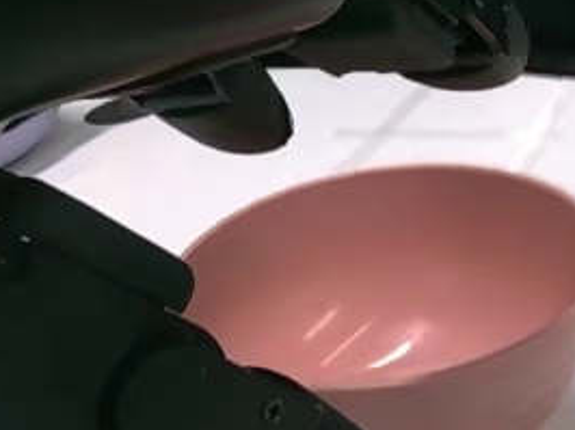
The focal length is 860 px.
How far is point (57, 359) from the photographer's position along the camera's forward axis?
0.093m

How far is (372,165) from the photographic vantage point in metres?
0.438

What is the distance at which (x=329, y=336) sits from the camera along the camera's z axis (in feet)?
0.929

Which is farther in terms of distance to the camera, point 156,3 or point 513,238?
point 513,238

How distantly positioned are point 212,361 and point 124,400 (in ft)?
0.042

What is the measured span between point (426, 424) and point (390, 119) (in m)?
0.322

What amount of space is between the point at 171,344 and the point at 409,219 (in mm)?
196

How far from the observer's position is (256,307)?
273 mm

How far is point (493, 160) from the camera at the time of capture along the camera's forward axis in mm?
413

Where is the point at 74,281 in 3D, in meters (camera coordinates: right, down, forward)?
(-0.023, 0.007, 0.094)

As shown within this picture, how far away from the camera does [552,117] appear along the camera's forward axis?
0.451 m

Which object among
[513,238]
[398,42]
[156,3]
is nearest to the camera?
[156,3]

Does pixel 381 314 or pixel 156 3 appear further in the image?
pixel 381 314

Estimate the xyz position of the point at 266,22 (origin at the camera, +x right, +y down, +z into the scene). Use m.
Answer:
(-0.002, -0.019, 0.084)

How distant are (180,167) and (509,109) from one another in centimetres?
18.6

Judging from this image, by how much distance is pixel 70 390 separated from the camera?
0.094 meters

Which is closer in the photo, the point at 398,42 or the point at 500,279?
the point at 398,42

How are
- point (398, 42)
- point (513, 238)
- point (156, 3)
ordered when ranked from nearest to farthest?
1. point (156, 3)
2. point (398, 42)
3. point (513, 238)

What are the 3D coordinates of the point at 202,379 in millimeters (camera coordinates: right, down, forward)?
(-10, 20, 104)

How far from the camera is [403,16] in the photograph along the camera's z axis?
118 millimetres

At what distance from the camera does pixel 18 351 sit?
3.53 inches

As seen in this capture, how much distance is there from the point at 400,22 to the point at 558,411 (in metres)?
0.165

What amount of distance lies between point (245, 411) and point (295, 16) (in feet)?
0.166
